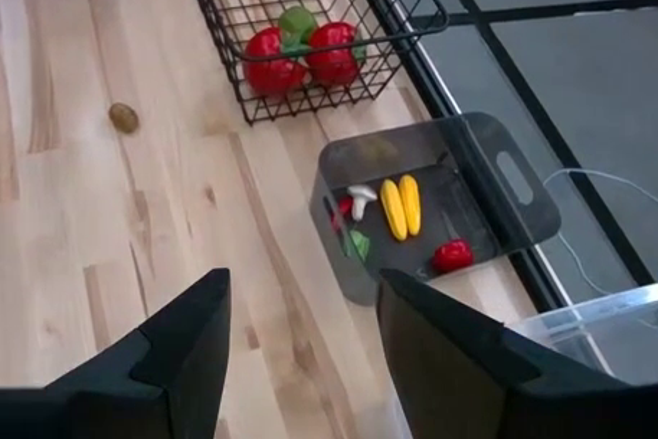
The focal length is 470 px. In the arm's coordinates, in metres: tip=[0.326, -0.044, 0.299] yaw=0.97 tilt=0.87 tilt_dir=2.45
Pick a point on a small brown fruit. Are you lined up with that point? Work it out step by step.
Small brown fruit: pixel (124, 118)
Spot straight below the gripper: (244, 420)
Offset right in the image ≈ -0.131 m
Offset up in the image ≈ 0.275 m
Image right, in the arm's axes = (cos(yaw), sin(yaw)) = (cos(0.97), sin(0.97)) = (0.565, 0.825)
Image up, in the arm's axes = (-sin(yaw), cos(yaw)) = (-0.825, 0.565)
Move = offset right × image right + offset up × image up = -0.131 × (0.565, 0.825) + 0.275 × (-0.825, 0.565) = (-0.301, 0.047) m
New position = tip + move = (0.326, -0.044) + (-0.301, 0.047) = (0.025, 0.003) m
Distance to move = √((-0.301)² + 0.047²) = 0.305 m
Lined up (within 0.02 m)? 0.305 ≥ 0.02, so no
